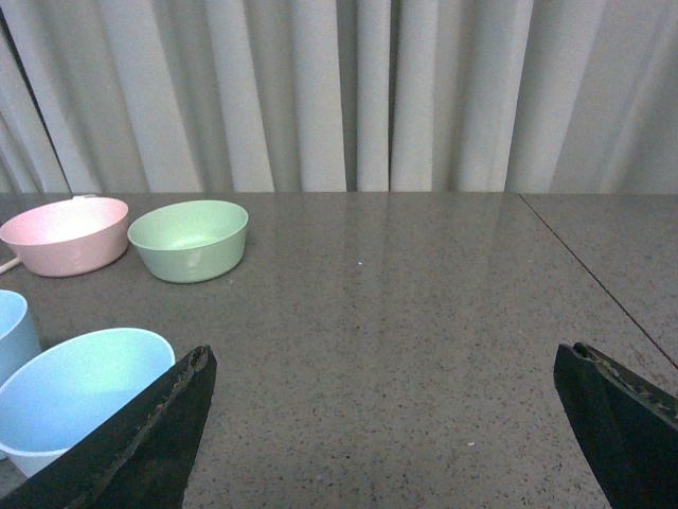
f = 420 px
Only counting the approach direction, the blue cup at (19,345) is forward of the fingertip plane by 10.9 cm.
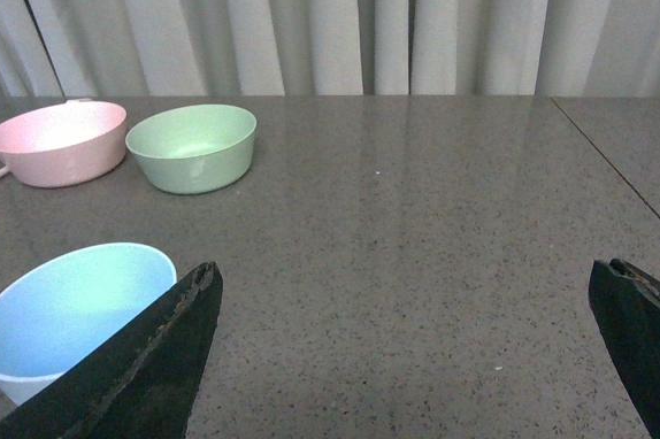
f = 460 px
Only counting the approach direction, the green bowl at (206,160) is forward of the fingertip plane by 25.9 cm.
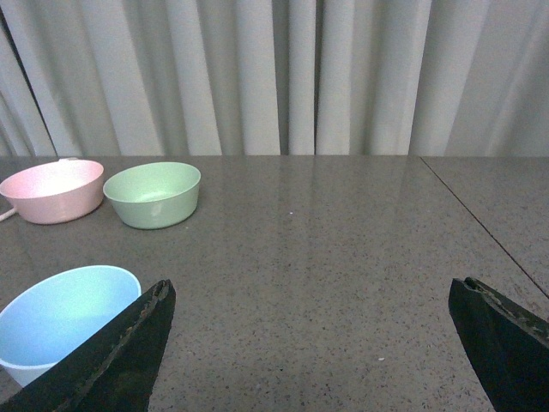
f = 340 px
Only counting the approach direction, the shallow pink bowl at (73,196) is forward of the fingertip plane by 28.3 cm.
